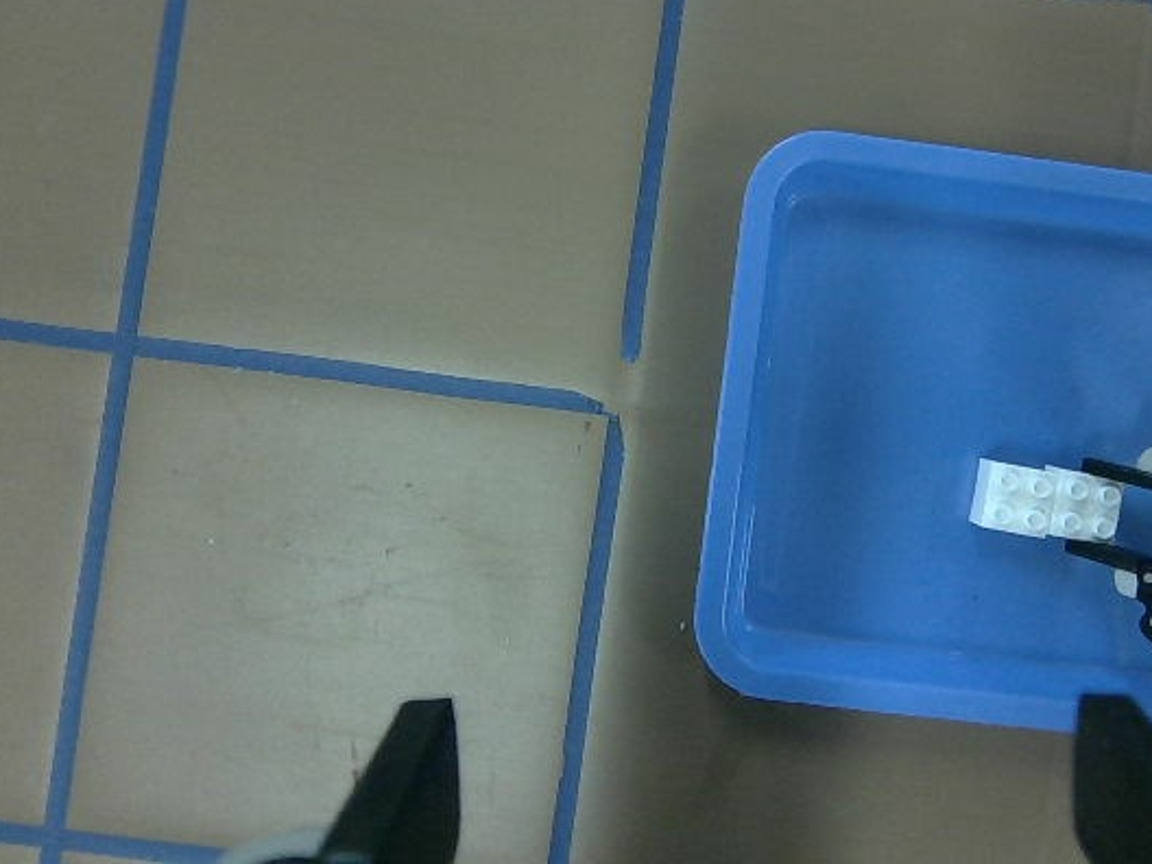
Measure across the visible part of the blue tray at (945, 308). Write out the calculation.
Real size ≈ 24.1 cm
Opposite edges: (1015, 724), (1078, 167)
Apparent size = √((1078 - 1015)² + (724 - 167)²) = 561 px
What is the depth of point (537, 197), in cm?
48.0
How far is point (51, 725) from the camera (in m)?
0.471
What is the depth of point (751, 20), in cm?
48.1
